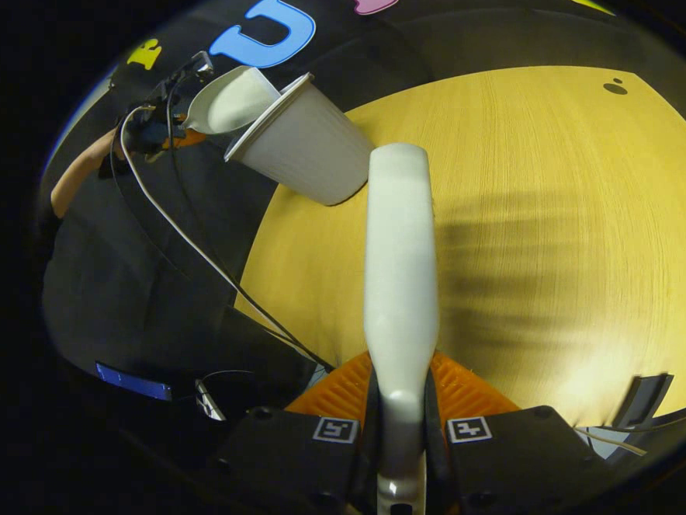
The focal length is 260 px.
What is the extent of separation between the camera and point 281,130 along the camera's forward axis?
31.8cm

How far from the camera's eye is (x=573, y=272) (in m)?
0.173

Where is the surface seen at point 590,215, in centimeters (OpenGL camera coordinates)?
(27.5, 5.6, -17.0)

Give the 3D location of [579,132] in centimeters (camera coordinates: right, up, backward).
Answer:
(32.8, 21.6, -18.7)

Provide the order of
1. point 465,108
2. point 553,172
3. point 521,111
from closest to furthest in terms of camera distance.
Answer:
1. point 553,172
2. point 521,111
3. point 465,108

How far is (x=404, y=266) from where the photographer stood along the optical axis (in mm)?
101

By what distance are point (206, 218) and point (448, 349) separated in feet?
2.659

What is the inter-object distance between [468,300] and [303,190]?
351mm

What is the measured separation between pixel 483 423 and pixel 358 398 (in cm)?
5.3

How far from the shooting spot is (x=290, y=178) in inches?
15.97

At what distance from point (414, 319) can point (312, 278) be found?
1.194 ft

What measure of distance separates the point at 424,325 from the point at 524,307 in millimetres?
190

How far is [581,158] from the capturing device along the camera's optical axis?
0.603 feet

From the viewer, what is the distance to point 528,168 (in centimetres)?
24.0

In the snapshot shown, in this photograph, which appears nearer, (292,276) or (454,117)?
(454,117)

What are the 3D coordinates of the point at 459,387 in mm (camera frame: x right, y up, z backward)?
(49, -67, -88)

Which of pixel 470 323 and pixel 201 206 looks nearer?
pixel 470 323

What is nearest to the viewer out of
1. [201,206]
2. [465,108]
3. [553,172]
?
[553,172]

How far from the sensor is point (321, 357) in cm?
36.6

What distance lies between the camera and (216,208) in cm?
75.6

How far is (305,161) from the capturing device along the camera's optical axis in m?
0.375

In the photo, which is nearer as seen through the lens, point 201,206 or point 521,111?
point 521,111

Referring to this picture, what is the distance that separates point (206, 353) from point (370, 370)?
3.000ft
